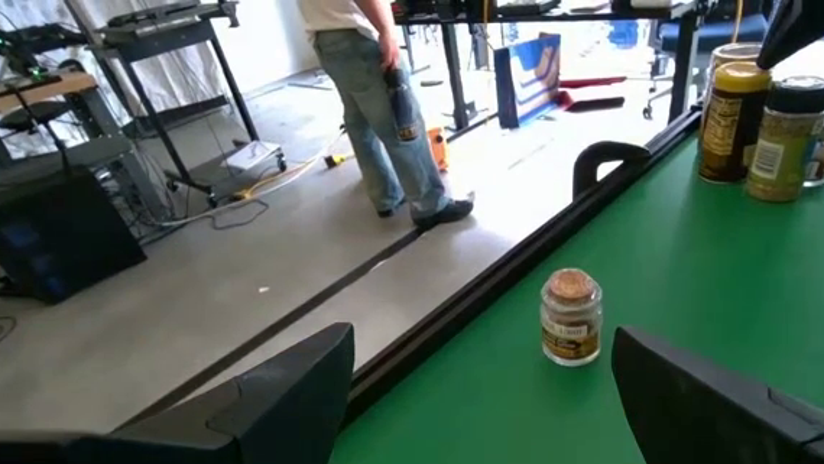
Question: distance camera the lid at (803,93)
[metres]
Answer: About 0.388 metres

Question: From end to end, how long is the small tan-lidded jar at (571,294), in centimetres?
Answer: About 6.7 centimetres

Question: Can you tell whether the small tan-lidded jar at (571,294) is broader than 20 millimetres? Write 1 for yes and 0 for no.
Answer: 1

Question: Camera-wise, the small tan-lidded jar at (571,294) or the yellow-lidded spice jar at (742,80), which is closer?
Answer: The small tan-lidded jar

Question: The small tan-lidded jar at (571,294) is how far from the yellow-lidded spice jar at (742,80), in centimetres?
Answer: About 29.5 centimetres

